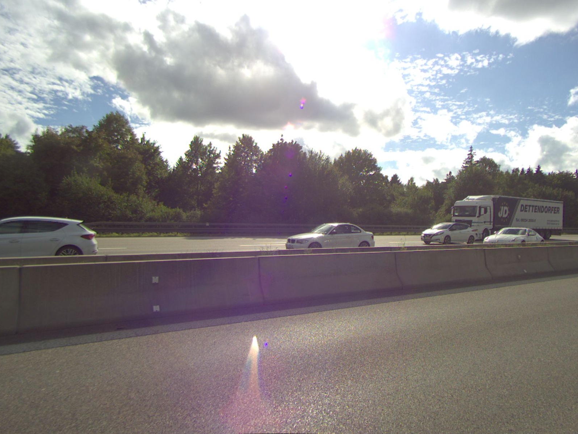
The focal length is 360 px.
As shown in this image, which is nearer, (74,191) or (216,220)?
(74,191)

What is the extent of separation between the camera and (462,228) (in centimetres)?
2608

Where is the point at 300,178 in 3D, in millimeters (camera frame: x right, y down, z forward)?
(1515, -5043, 49112)

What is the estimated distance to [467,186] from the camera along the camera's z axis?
59490 millimetres

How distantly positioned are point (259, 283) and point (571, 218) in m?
87.6

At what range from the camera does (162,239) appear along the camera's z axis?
2183 centimetres

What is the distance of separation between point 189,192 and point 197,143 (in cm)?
741

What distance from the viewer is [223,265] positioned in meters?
6.04

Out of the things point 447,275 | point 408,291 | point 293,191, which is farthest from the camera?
point 293,191

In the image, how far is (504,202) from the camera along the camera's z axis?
33.8 metres

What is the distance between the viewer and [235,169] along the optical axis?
39.2 m

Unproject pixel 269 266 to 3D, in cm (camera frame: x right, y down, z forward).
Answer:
(-36, 87, 652)

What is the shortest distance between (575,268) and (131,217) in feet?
98.9

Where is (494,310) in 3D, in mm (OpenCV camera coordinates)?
(3522, 1539, 6166)

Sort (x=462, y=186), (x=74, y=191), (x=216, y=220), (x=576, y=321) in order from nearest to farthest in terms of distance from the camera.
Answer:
(x=576, y=321) < (x=74, y=191) < (x=216, y=220) < (x=462, y=186)

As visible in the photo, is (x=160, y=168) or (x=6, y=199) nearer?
(x=6, y=199)

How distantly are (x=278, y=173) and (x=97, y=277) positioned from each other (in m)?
36.8

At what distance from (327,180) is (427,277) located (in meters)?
38.6

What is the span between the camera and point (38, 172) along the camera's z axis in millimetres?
29314

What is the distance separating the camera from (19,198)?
30.3 meters

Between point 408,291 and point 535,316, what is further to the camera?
point 408,291

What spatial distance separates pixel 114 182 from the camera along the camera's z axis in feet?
117

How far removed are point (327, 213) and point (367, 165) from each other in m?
21.4
